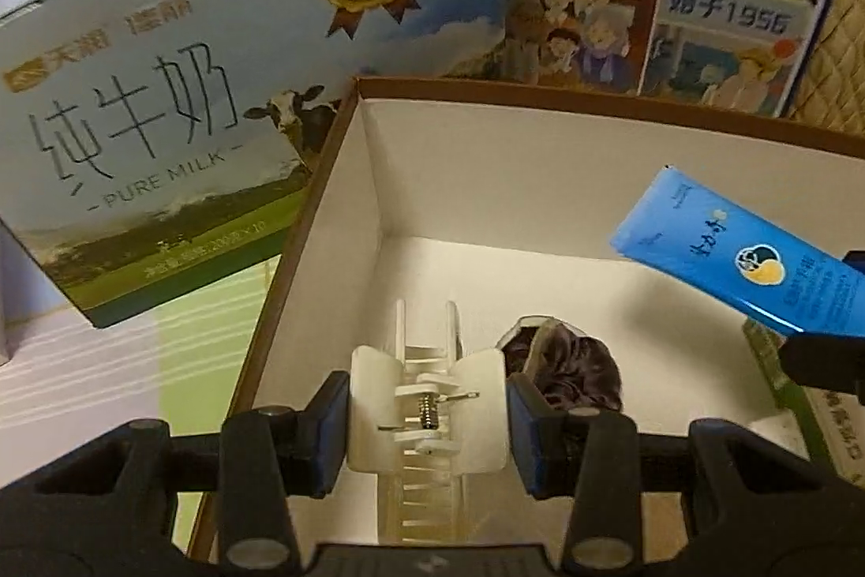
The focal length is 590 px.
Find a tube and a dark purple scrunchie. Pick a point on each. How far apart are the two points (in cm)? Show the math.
Tube: at (725, 254), depth ≈ 18.2 cm
Dark purple scrunchie: at (567, 365), depth ≈ 25.1 cm
Gap in the image plane ≈ 6.4 cm
Depth gap = 25.1 - 18.2 = 6.9 cm
Distance = sqrt(gap in the image plane^2 + depth gap^2) = sqrt(6.4^2 + 6.9^2) = 9.4 cm
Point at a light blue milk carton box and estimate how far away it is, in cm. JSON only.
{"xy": [196, 73], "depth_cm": 22.9}
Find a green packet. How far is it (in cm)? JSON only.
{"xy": [828, 412], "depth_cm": 23.1}
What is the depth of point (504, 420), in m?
0.138
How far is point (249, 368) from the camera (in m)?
0.179
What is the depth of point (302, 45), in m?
0.244
